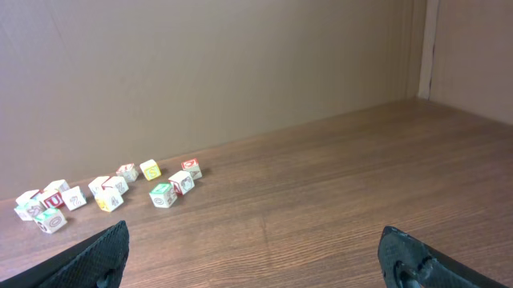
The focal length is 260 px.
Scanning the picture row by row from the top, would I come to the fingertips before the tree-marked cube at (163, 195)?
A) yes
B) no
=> B) no
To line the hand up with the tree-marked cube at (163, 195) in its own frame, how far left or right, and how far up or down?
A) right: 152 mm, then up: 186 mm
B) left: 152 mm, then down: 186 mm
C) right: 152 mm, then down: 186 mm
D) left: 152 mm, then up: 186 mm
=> B) left: 152 mm, then down: 186 mm
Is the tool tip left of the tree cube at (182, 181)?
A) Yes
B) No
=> B) No
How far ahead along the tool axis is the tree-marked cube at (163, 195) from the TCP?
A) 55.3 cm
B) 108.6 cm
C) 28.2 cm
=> C) 28.2 cm
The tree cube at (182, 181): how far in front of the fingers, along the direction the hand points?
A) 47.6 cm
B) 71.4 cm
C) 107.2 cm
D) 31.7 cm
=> D) 31.7 cm
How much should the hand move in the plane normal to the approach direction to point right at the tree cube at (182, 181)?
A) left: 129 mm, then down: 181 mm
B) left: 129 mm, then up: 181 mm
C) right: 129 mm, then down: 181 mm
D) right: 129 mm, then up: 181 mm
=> A) left: 129 mm, then down: 181 mm
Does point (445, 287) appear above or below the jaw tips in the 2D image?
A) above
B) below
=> B) below
